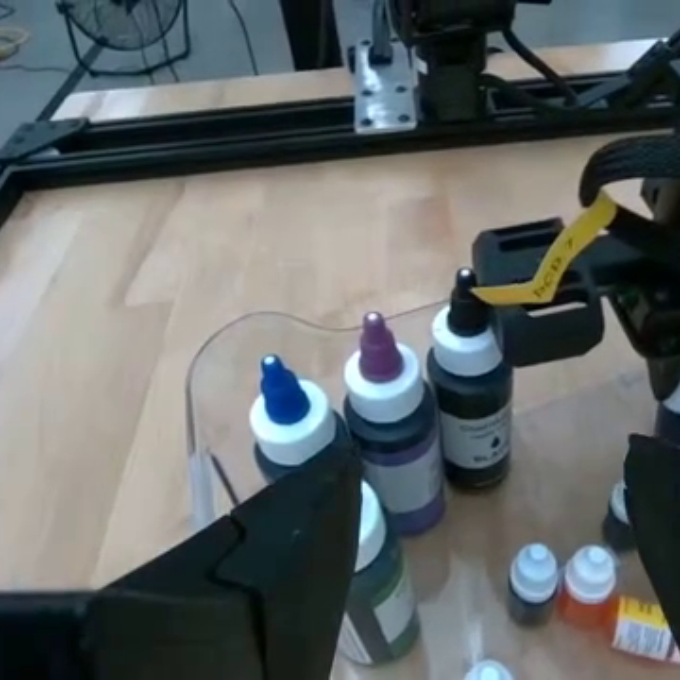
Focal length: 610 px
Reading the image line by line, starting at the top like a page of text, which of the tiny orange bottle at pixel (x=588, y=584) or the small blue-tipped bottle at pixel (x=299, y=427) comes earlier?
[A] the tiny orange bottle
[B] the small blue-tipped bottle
B
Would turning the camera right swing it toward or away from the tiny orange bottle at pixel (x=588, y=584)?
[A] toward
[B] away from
A
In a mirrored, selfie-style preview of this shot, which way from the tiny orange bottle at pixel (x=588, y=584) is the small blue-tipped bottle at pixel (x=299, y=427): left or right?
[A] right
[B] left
A
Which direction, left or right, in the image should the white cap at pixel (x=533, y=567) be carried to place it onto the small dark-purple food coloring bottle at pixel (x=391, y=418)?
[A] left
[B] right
A
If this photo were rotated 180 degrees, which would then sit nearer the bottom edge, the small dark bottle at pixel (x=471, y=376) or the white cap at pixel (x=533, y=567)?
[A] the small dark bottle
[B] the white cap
A
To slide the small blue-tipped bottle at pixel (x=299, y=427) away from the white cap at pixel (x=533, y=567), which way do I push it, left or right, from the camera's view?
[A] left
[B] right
A
